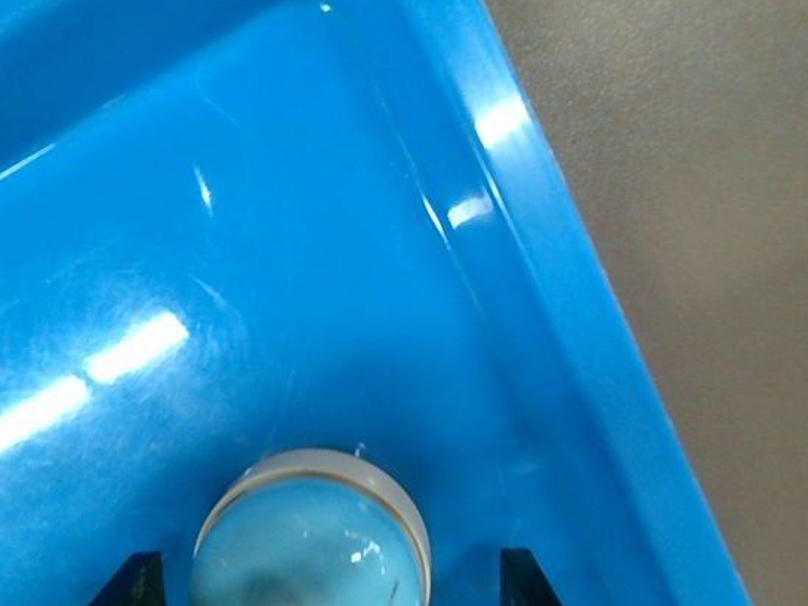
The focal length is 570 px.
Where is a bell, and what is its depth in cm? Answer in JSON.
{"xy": [310, 571], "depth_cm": 12.5}
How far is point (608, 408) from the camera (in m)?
0.118
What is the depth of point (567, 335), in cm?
11.7
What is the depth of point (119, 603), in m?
0.123
